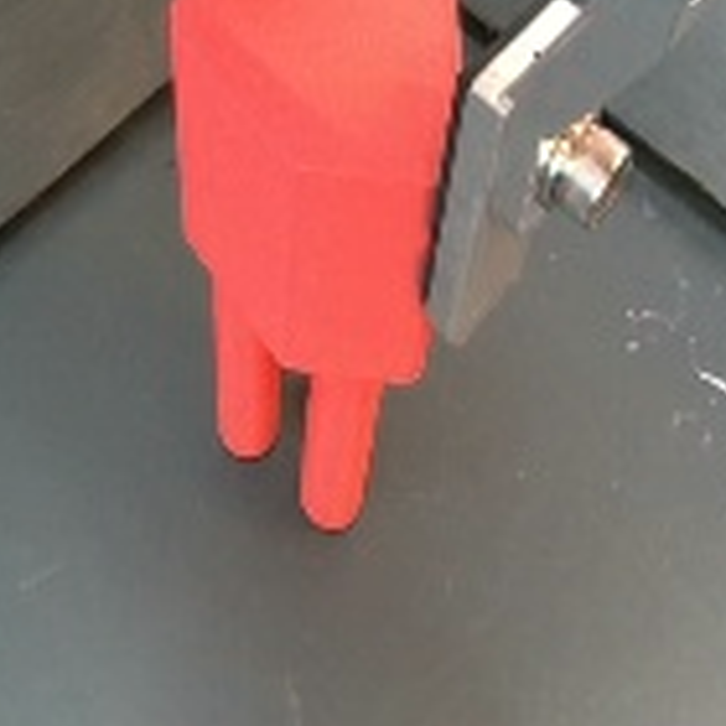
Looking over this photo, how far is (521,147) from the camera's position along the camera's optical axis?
0.355ft

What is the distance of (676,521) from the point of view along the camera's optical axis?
0.221 m

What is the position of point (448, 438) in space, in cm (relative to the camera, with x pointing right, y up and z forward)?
(2.3, -1.5, 22.4)

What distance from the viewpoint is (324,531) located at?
0.683ft

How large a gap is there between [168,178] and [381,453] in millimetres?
96

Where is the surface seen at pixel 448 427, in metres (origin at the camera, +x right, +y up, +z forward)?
(0.023, -0.013, 0.226)

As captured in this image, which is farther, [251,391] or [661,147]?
[661,147]

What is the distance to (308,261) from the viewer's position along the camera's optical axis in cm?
13.9

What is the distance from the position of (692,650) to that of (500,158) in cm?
13.7

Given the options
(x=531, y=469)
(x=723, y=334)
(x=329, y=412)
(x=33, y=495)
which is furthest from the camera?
(x=723, y=334)

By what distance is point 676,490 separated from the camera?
226 mm

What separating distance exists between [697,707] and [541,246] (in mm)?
107

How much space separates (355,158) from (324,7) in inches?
1.10

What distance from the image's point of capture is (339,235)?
135 millimetres

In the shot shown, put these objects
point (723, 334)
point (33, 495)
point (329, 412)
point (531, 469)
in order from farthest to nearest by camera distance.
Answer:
point (723, 334), point (531, 469), point (33, 495), point (329, 412)

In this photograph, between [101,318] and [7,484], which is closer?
[7,484]

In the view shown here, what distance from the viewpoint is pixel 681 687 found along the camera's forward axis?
0.202m

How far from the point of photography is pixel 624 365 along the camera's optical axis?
0.241m

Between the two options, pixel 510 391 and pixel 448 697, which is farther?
pixel 510 391

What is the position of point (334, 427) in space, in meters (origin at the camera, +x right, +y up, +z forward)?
(-0.007, -0.011, 0.183)

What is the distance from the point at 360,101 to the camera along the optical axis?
0.436ft

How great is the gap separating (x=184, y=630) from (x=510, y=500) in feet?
0.288

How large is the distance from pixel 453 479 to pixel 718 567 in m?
0.068
